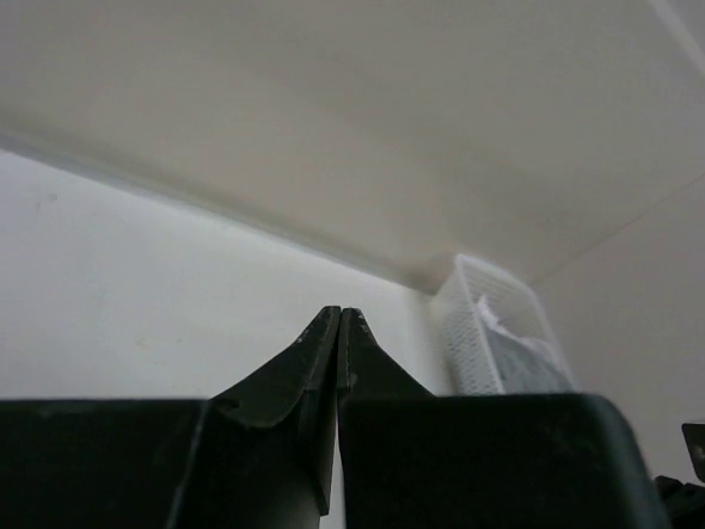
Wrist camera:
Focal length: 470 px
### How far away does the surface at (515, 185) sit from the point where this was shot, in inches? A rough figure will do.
approximately 29 inches

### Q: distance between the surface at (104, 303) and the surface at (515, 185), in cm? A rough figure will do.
approximately 60 centimeters

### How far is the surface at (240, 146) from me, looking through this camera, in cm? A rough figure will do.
approximately 60 centimeters

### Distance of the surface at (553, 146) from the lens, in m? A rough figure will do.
approximately 0.67 meters

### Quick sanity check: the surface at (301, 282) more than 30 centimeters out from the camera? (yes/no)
yes

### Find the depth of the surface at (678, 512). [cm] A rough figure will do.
approximately 27 centimeters

